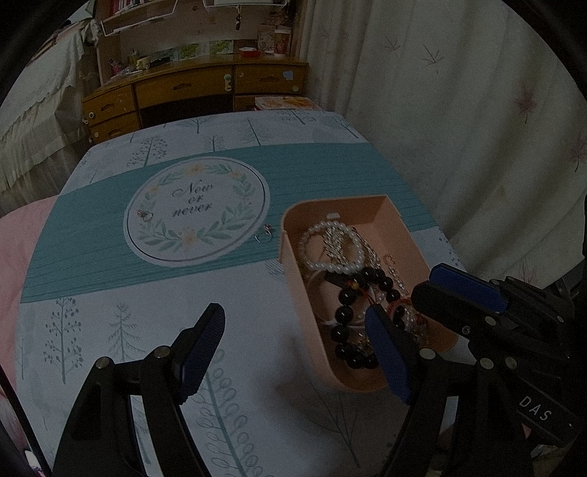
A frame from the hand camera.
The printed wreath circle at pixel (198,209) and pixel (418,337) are 285 millimetres apart.
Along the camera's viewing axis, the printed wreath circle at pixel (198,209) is 262 millimetres out.
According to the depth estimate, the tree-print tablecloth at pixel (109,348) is 150 millimetres from the camera.
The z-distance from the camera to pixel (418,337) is 180 millimetres.
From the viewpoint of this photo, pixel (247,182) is 299 millimetres away.
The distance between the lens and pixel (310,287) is 208 millimetres.
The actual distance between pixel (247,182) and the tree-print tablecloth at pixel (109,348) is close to 267 millimetres.
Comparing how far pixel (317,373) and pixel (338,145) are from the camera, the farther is pixel (338,145).
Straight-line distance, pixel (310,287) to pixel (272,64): 1062 millimetres.
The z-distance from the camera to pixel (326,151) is 374 millimetres.
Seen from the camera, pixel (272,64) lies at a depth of 780 millimetres.
